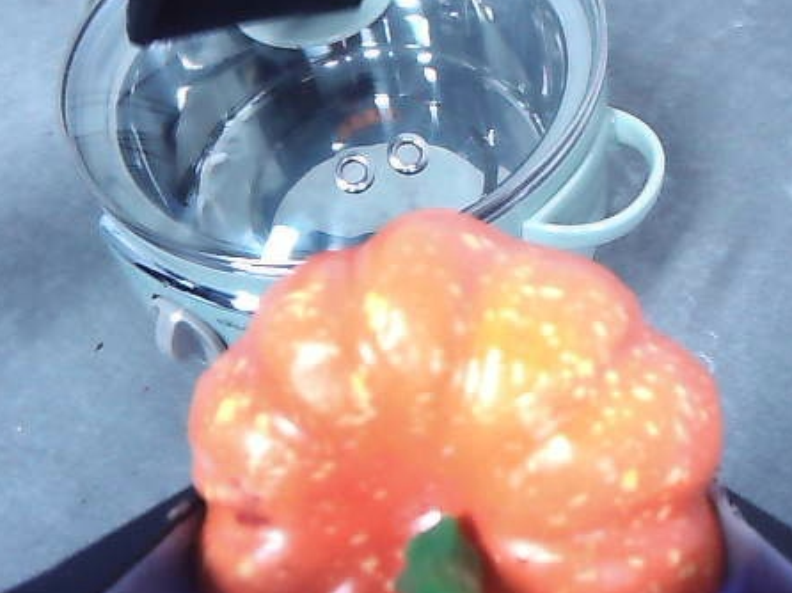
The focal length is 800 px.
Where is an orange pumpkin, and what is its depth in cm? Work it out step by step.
Pixel: (462, 439)
Edges: (203, 497), (718, 454)
Size in the image = √((718 - 203)² + (497 - 454)²) = 517 px
True size ≈ 7.2 cm
Distance from the camera = focal length × true size / size in the image = 800 × 7.2 / 517 = 11.1 cm
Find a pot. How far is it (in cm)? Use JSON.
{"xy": [597, 189], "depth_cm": 35.2}
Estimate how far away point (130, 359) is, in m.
0.45
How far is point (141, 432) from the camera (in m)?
0.43
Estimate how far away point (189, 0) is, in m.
0.30
